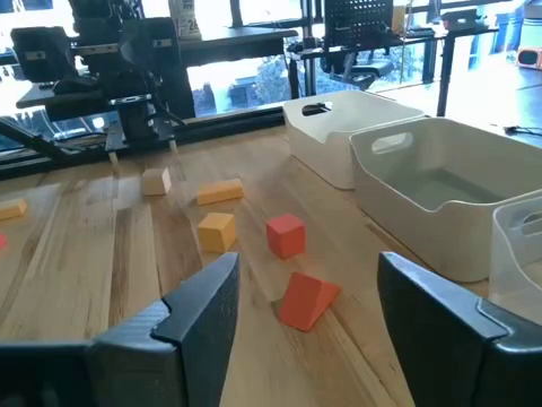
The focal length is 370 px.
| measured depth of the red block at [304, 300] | 1 ft |
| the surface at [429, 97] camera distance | 12 ft |
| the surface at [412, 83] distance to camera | 13 ft |
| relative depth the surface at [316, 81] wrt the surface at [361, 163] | 10 ft |
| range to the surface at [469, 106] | 12 ft |
